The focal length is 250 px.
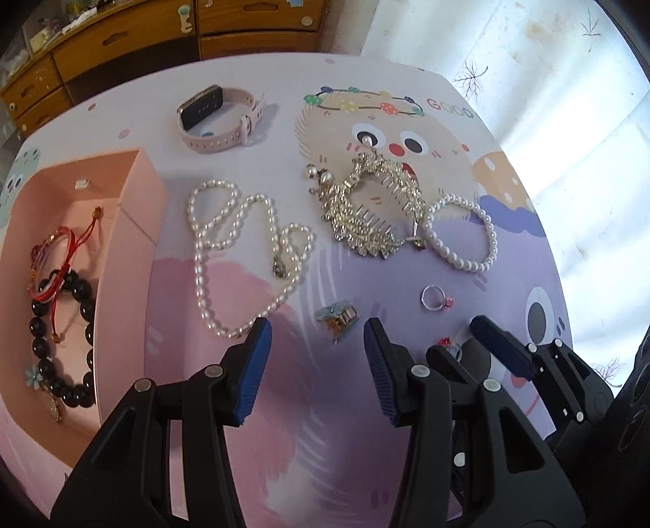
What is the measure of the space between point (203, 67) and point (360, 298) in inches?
11.26

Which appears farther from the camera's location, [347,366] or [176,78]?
[176,78]

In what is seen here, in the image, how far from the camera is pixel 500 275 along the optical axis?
0.173m

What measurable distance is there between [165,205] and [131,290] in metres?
0.063

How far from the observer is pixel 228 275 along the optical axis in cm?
13.5

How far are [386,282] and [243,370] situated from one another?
101mm

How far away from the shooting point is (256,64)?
20.9 centimetres

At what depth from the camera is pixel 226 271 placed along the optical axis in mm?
135

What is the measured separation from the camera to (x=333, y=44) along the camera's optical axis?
0.467 m

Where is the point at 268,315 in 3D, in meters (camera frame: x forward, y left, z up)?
(0.132, 0.028, -0.032)

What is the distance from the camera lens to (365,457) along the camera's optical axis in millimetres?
113

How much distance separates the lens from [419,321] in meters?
0.147

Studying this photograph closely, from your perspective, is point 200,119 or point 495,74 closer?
point 200,119

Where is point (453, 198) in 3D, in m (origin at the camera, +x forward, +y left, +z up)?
(0.180, -0.108, 0.047)

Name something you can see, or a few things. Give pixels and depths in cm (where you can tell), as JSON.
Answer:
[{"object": "pink box", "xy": [126, 260], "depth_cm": 9.6}, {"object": "pearl bracelet", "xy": [462, 231]}, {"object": "red cord bracelet", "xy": [53, 260]}, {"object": "small hair clip", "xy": [339, 318], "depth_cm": 12.8}, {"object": "black bead bracelet", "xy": [61, 345]}, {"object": "pearl necklace", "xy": [200, 269]}]

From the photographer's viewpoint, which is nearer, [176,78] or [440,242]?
[440,242]

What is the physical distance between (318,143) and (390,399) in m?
0.174

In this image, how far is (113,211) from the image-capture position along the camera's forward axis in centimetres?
12.8
